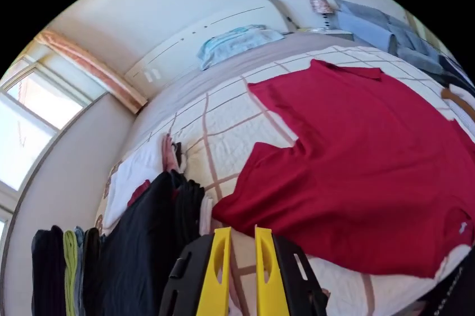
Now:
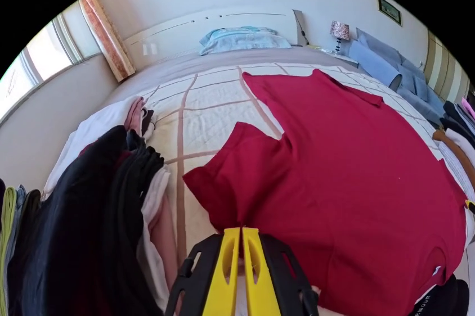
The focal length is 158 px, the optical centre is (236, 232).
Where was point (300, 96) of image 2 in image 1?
[304, 95]
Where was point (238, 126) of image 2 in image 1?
[256, 146]
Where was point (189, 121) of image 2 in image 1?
[215, 146]
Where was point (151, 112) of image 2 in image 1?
[179, 144]
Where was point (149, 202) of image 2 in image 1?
[202, 227]
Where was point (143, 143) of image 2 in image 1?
[184, 179]
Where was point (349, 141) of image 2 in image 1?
[356, 131]
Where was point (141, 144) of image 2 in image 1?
[183, 181]
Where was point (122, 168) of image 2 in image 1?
[178, 206]
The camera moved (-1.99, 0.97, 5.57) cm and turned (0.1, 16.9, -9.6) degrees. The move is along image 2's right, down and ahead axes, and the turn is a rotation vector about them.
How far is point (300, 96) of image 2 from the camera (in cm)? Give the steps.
Match in image 1: (304, 95)
Lens distortion: too large to triangulate
Depth by eye ≈ 28.6 cm
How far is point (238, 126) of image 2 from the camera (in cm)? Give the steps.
Match in image 1: (256, 146)
Lens distortion: too large to triangulate
Depth by eye ≈ 23.9 cm
